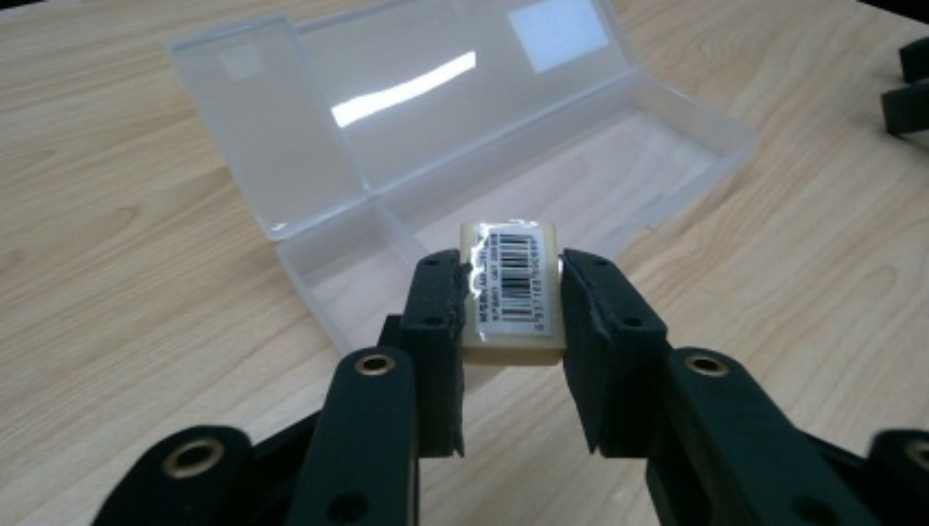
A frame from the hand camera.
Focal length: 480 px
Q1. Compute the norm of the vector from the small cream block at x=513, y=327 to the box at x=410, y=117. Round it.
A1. Approximately 5 in

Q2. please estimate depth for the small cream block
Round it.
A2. Approximately 4 in

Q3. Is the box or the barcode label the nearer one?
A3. The barcode label

